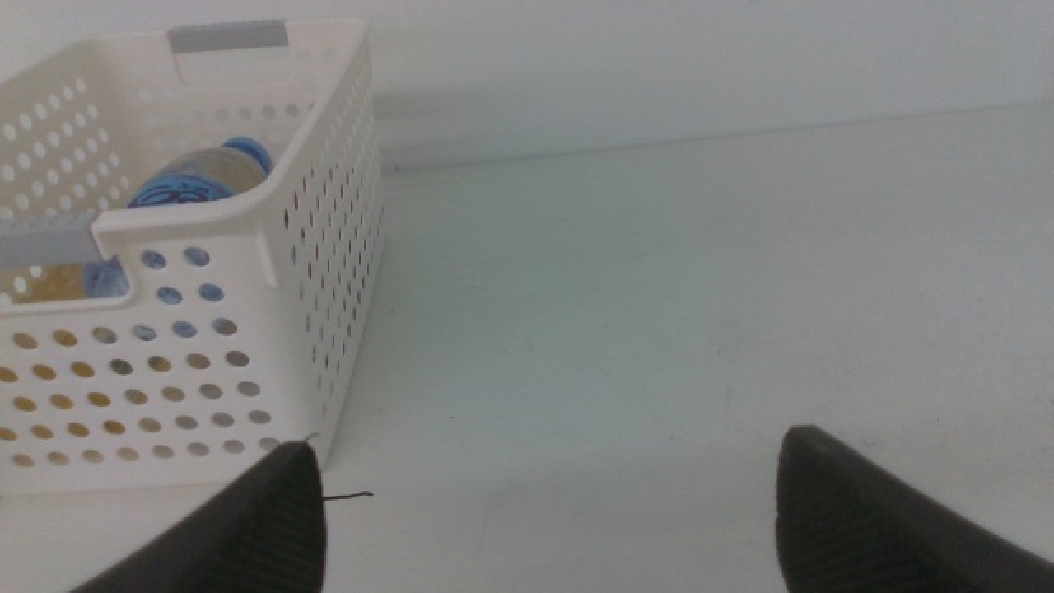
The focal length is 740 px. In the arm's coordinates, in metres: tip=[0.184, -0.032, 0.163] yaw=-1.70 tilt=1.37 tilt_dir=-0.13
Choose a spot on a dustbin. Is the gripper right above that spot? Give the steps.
Dustbin: pixel (338, 246)
Where the gripper would land: below the picture
Offset right in the picture ≈ -0.098 m
Offset up in the picture ≈ 0.236 m
Picture right, in the arm's axes = (cos(yaw), sin(yaw)) = (cos(-1.70), sin(-1.70)) = (-0.129, -0.992)
Picture up, in the arm's axes = (-sin(yaw), cos(yaw)) = (0.992, -0.129)
Move = offset right · picture right + offset up · picture up = -0.098 · (-0.129, -0.992) + 0.236 · (0.992, -0.129) = (0.247, 0.067) m
New position = tip + move = (0.184, -0.032) + (0.247, 0.067) = (0.431, 0.035) m
Length of the move = √(0.247² + 0.067²) = 0.256 m
Lined up (within 0.02 m)? 0.256 ≥ 0.02, so no
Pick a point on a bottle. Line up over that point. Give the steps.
Bottle: pixel (206, 170)
Where the gripper would land: below the picture
Offset right in the picture ≈ -0.162 m
Offset up in the picture ≈ 0.263 m
Picture right, in the arm's axes = (cos(yaw), sin(yaw)) = (cos(-1.70), sin(-1.70)) = (-0.129, -0.992)
Picture up, in the arm's axes = (-sin(yaw), cos(yaw)) = (0.992, -0.129)
Move = offset right · picture right + offset up · picture up = -0.162 · (-0.129, -0.992) + 0.263 · (0.992, -0.129) = (0.282, 0.127) m
New position = tip + move = (0.184, -0.032) + (0.282, 0.127) = (0.466, 0.095) m
Length of the move = √(0.282² + 0.127²) = 0.309 m
Already lined up (within 0.02 m)? 0.309 ≥ 0.02, so no
